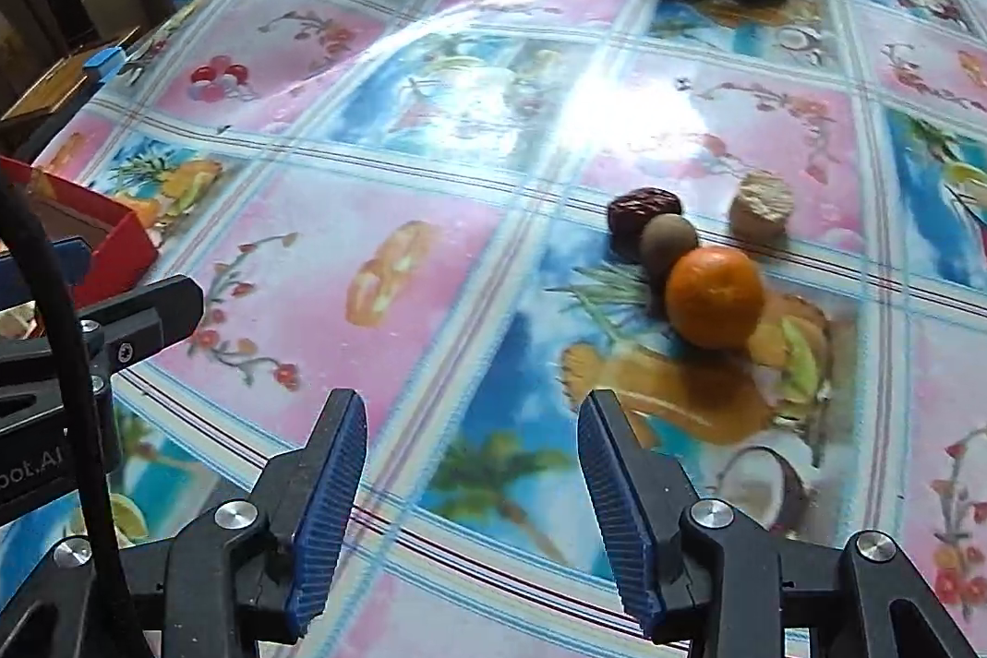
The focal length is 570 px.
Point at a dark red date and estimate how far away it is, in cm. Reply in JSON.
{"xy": [633, 212], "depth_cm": 20.6}
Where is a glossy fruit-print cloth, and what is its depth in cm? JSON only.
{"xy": [421, 253], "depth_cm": 22.8}
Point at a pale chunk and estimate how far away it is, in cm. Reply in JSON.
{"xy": [761, 205], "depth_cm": 19.8}
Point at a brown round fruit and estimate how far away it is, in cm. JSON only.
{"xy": [668, 243], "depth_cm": 18.9}
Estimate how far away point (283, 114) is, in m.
0.32
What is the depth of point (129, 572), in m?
0.06
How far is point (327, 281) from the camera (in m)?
0.23
